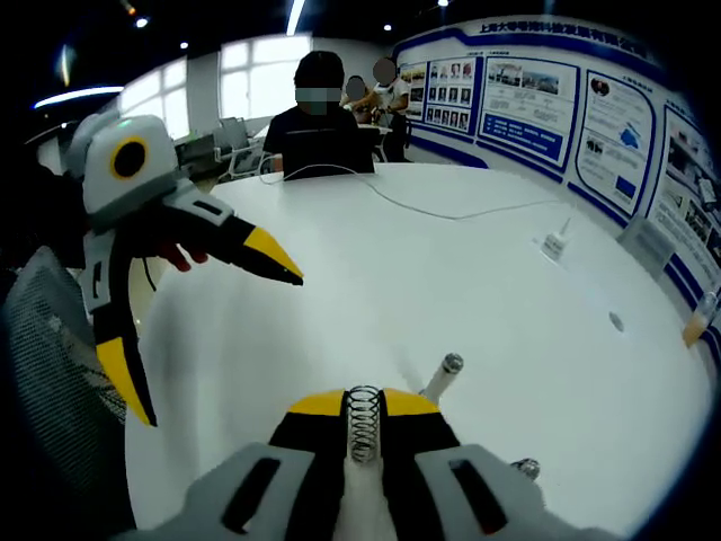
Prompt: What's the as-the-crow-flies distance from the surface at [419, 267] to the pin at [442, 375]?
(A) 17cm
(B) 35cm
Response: A

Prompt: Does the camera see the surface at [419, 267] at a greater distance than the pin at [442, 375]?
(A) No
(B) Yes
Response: B

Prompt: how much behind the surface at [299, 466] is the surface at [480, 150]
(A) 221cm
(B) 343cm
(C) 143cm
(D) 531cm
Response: A

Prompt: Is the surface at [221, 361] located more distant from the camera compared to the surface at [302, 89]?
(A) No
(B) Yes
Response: A

